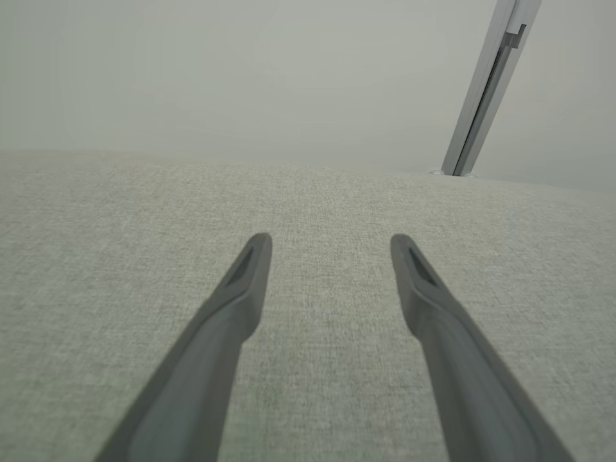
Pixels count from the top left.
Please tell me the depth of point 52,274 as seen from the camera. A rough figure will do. approximately 0.16 m
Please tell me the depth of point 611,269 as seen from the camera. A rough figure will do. approximately 0.18 m
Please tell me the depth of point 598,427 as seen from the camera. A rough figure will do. approximately 0.11 m
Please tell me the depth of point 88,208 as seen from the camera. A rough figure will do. approximately 0.22 m
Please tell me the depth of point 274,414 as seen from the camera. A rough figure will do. approximately 0.11 m
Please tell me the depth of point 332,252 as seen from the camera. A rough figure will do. approximately 0.18 m
